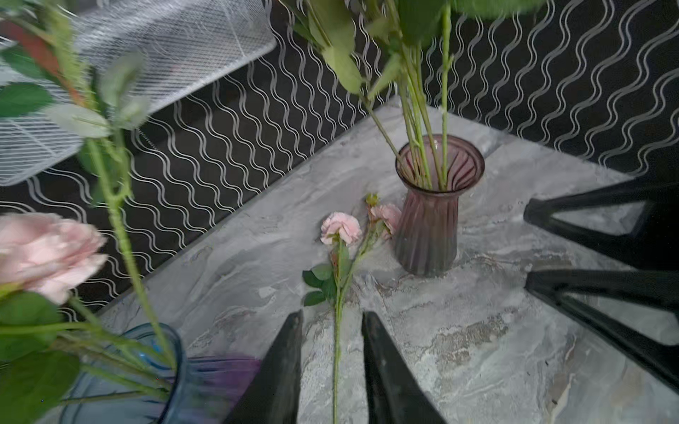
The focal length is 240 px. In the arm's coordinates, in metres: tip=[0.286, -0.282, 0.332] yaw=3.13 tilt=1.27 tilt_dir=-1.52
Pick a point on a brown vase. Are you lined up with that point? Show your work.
Brown vase: at (425, 239)
Spot straight below the gripper: (382, 419)
Gap right in the image ≈ 0.095 m
Gap up in the image ≈ 0.169 m
Image right, in the arm's axes = (cos(yaw), sin(yaw)) = (cos(3.13), sin(3.13)) = (-1.000, 0.012)
Image up, in the arm's axes = (-sin(yaw), cos(yaw)) = (-0.012, -1.000)
Move = gap right · image right + gap up · image up = 0.095 · (-1.000, 0.012) + 0.169 · (-0.012, -1.000) = (-0.097, -0.168) m
Goal = tip + move = (0.286, -0.282) + (-0.097, -0.168) = (0.189, -0.450) m
Length of the move = √((-0.097)² + (-0.168)²) = 0.194 m
Lined up (within 0.02 m)? 0.194 ≥ 0.02, so no
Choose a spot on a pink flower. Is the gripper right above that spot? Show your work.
Pink flower: at (340, 224)
Spot straight below the gripper: (382, 419)
Gap right in the image ≈ -0.034 m
Gap up in the image ≈ 0.259 m
Image right, in the arm's axes = (cos(yaw), sin(yaw)) = (cos(3.13), sin(3.13)) = (-1.000, 0.012)
Image up, in the arm's axes = (-sin(yaw), cos(yaw)) = (-0.012, -1.000)
Move = gap right · image right + gap up · image up = -0.034 · (-1.000, 0.012) + 0.259 · (-0.012, -1.000) = (0.031, -0.259) m
Goal = tip + move = (0.286, -0.282) + (0.031, -0.259) = (0.317, -0.541) m
Length of the move = √(0.031² + (-0.259)²) = 0.261 m
Lined up (within 0.02 m)? 0.261 ≥ 0.02, so no
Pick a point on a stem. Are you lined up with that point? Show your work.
Stem: at (114, 396)
Spot straight below the gripper: (382, 419)
Gap right in the image ≈ -0.222 m
Gap up in the image ≈ 0.005 m
Image right, in the arm's axes = (cos(yaw), sin(yaw)) = (cos(3.13), sin(3.13)) = (-1.000, 0.012)
Image up, in the arm's axes = (-sin(yaw), cos(yaw)) = (-0.012, -1.000)
Move = gap right · image right + gap up · image up = -0.222 · (-1.000, 0.012) + 0.005 · (-0.012, -1.000) = (0.222, -0.008) m
Goal = tip + move = (0.286, -0.282) + (0.222, -0.008) = (0.508, -0.290) m
Length of the move = √(0.222² + (-0.008)²) = 0.222 m
Lined up (within 0.02 m)? 0.222 ≥ 0.02, so no
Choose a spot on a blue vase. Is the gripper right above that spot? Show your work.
Blue vase: at (210, 382)
Spot straight below the gripper: (382, 419)
Gap right in the image ≈ -0.169 m
Gap up in the image ≈ 0.022 m
Image right, in the arm's axes = (cos(yaw), sin(yaw)) = (cos(3.13), sin(3.13)) = (-1.000, 0.012)
Image up, in the arm's axes = (-sin(yaw), cos(yaw)) = (-0.012, -1.000)
Move = gap right · image right + gap up · image up = -0.169 · (-1.000, 0.012) + 0.022 · (-0.012, -1.000) = (0.169, -0.024) m
Goal = tip + move = (0.286, -0.282) + (0.169, -0.024) = (0.455, -0.306) m
Length of the move = √(0.169² + (-0.024)²) = 0.171 m
Lined up (within 0.02 m)? 0.171 ≥ 0.02, so no
